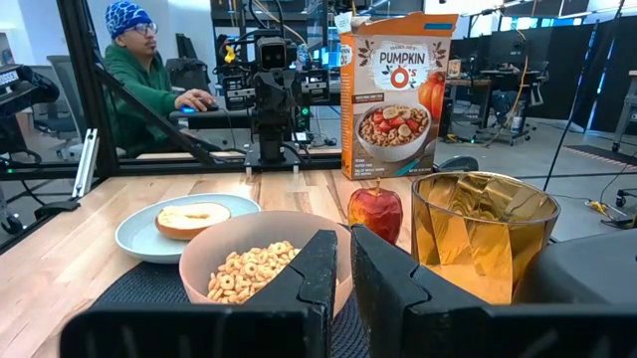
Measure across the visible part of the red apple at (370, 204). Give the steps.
Physical span ≈ 6.7 cm
Edge pixels: (351, 196), (401, 218)
Span in the image = √((401 - 351)² + (218 - 196)²) = 55 px
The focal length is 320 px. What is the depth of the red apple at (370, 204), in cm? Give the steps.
Distance from the camera = focal length · physical span / span in the image = 320 · 6.7 / 55 = 39.0 cm
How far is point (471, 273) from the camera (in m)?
0.196
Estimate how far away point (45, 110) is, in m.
3.468
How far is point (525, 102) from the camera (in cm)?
425.1
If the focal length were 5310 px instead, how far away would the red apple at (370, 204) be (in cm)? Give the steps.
Distance from the camera = focal length · physical span / span in the image = 5310 · 6.7 / 55 = 646.9 cm
